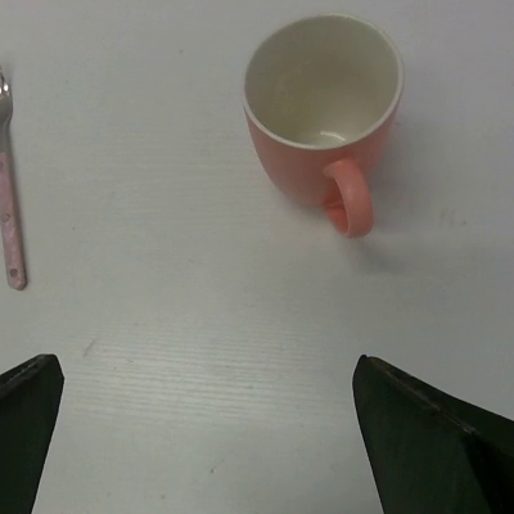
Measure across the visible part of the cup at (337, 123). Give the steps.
Physical size ≈ 7.6 cm
Endpoints: (244, 103), (388, 134)
Size in the image = √((388 − 244)² + (134 − 103)²) = 147 px
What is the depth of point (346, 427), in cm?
30.9
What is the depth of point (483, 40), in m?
0.355
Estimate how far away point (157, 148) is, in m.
0.386
